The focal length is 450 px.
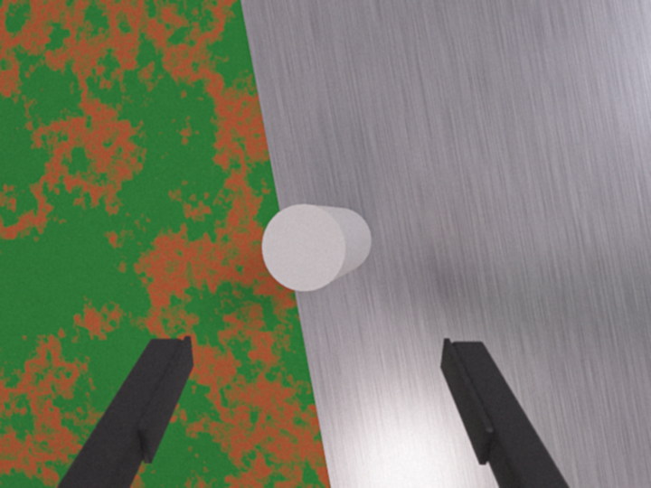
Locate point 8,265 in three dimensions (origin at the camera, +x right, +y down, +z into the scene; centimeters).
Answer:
(-22.7, 1.5, 32.4)

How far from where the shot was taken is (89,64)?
297 millimetres

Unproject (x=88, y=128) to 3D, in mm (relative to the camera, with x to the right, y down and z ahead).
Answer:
(-157, -76, 300)

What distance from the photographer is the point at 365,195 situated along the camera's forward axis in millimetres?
255

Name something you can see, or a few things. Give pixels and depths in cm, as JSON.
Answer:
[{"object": "cylinder", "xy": [315, 245], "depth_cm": 19.2}]

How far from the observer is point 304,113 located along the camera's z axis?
26.1 centimetres

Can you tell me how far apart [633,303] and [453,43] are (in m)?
0.160

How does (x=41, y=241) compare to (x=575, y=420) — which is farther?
(x=41, y=241)

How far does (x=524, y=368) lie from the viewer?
0.238 meters

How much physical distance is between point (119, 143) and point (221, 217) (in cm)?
8.7

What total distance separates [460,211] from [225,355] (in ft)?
0.544

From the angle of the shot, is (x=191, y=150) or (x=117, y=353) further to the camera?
(x=117, y=353)

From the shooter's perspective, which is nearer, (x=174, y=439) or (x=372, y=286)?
(x=372, y=286)

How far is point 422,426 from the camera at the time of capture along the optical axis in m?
0.254

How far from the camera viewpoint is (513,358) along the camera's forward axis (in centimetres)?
24.0

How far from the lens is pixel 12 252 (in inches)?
12.69

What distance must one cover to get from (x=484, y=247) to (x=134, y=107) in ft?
0.757

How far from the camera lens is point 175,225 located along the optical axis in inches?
11.32
